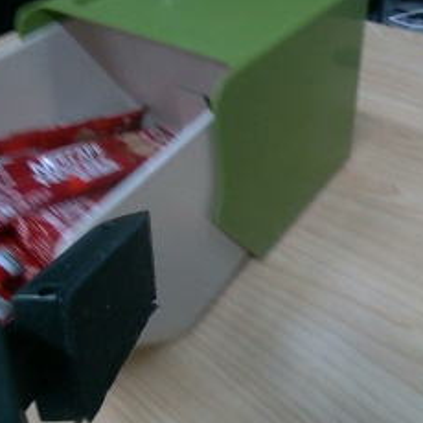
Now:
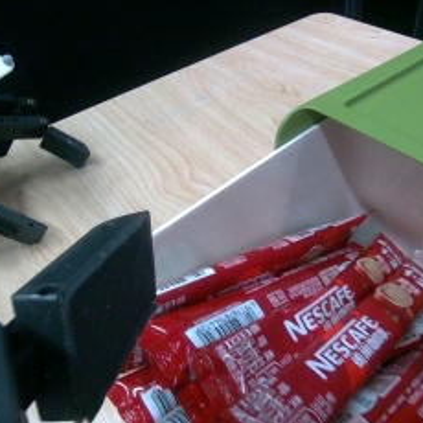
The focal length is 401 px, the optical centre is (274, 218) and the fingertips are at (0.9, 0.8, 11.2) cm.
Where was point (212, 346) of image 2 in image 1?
out of view
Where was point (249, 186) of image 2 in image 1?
out of view
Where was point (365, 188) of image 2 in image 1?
[131, 85]
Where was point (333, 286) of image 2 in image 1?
[84, 145]
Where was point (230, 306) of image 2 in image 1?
out of view
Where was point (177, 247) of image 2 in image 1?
out of view
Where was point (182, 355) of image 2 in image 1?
out of view
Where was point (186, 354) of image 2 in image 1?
out of view
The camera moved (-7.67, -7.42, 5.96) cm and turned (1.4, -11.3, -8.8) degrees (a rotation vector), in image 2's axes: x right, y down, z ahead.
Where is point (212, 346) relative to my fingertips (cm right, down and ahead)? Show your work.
Match in image 1: out of view, so can't triangulate
Depth: about 13.3 cm
Right of the camera = (x - centre x) * depth / focal length = (212 - 274) * 13.3 / 401 = -2.1 cm
Down from the camera = (y - centre y) * depth / focal length = (346 - 218) * 13.3 / 401 = 4.2 cm
Offset = (right, down, depth) - fingertips = (-2.1, 4.2, 13.3) - (0.9, 0.8, 11.2) = (-3.0, 3.4, 2.1) cm
Is that point where the fingertips would close? no
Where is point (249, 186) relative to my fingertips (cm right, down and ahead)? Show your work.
Match in image 1: out of view, so can't triangulate
Depth: about 17.1 cm
Right of the camera = (x - centre x) * depth / focal length = (249 - 274) * 17.1 / 401 = -1.1 cm
Down from the camera = (y - centre y) * depth / focal length = (186 - 218) * 17.1 / 401 = -1.4 cm
Offset = (right, down, depth) - fingertips = (-1.1, -1.4, 17.1) - (0.9, 0.8, 11.2) = (-2.0, -2.2, 5.9) cm
Is that point where the fingertips would close? no
